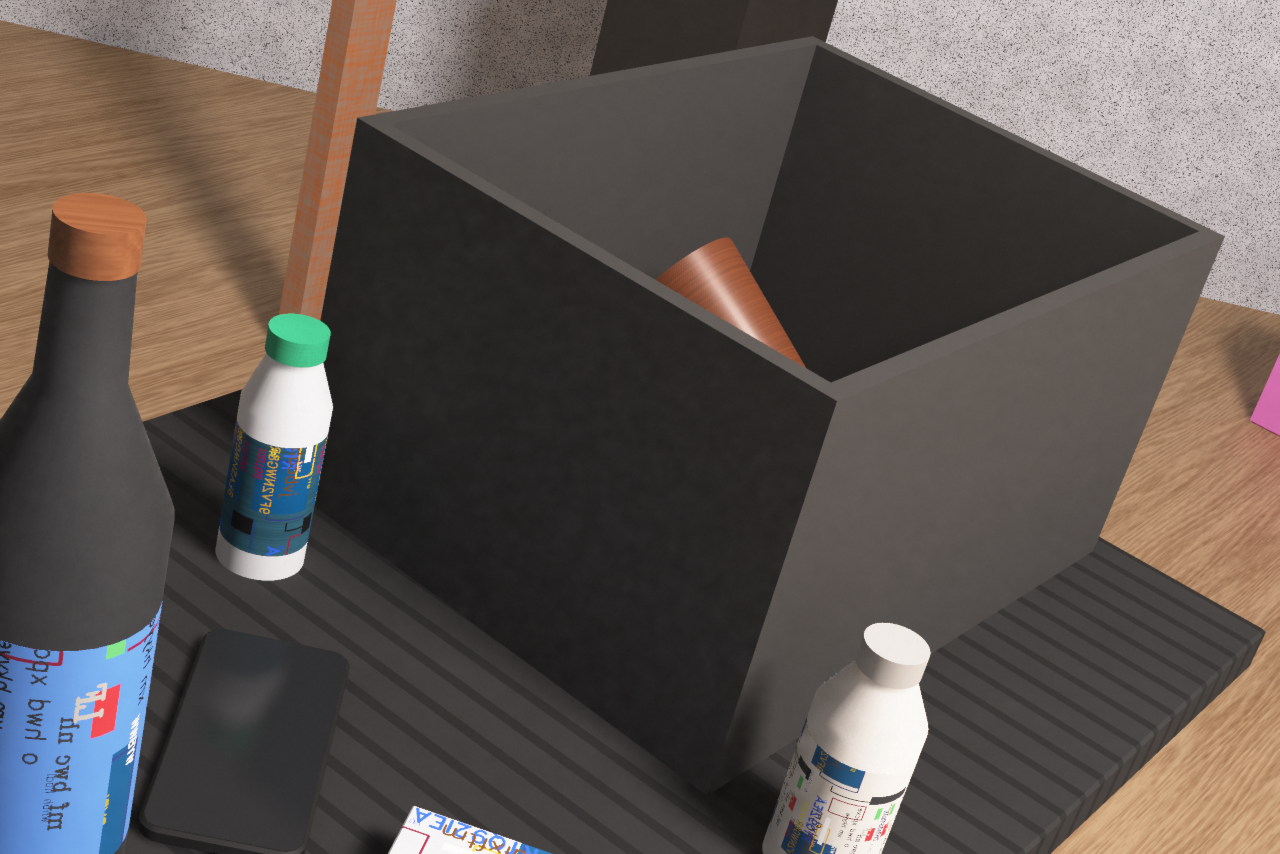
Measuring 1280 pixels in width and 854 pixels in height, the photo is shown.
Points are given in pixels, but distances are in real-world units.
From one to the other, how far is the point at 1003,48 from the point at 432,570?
269.7 centimetres

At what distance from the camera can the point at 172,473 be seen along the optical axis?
3.545 ft

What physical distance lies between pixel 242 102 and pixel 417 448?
257.0 cm

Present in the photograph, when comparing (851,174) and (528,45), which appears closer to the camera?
(851,174)

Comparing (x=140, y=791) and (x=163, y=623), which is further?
(x=163, y=623)

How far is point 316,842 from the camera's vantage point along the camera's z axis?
863mm

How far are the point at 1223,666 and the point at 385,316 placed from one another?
1.742 feet

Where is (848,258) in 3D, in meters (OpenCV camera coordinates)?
(0.135, -0.109, 1.298)

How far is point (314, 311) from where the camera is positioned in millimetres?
2723

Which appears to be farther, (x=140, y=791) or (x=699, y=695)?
(x=699, y=695)

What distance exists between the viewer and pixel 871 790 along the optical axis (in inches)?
34.60

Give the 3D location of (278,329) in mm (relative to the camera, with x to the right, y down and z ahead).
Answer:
(-174, -47, 966)

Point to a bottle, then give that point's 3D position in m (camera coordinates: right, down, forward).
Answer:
(79,549), at (-0.190, 0.042, 0.681)

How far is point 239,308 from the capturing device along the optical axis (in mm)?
2825

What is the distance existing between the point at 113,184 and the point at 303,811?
7.745 feet

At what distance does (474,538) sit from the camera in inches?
39.84

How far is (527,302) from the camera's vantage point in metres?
0.948

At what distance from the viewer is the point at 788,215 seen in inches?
51.93
